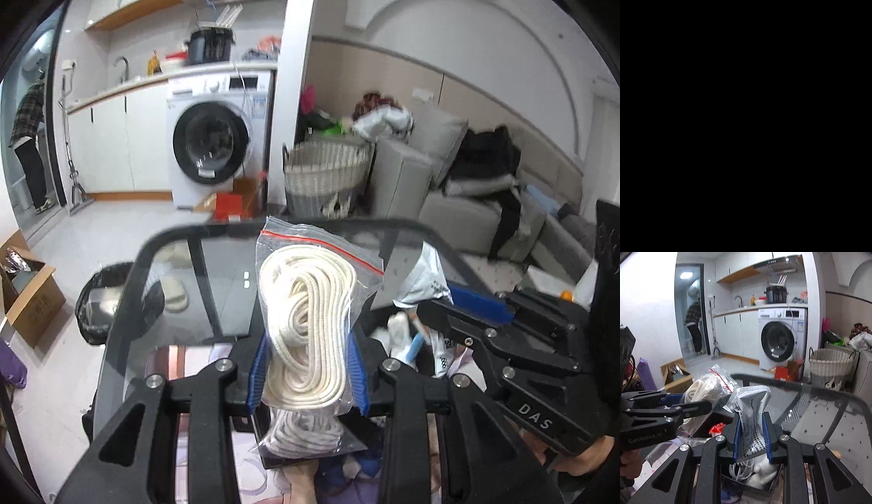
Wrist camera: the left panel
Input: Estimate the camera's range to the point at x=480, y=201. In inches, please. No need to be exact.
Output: 45 in, roughly.
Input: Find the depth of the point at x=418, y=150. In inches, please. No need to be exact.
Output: It's about 45 in away.
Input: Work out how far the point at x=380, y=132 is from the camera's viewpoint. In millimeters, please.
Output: Maybe 1272 mm.
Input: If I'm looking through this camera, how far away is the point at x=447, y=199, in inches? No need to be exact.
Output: 43 in, roughly.
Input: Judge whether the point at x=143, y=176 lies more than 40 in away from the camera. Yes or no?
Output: yes
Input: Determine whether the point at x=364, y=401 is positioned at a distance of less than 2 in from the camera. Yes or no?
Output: no
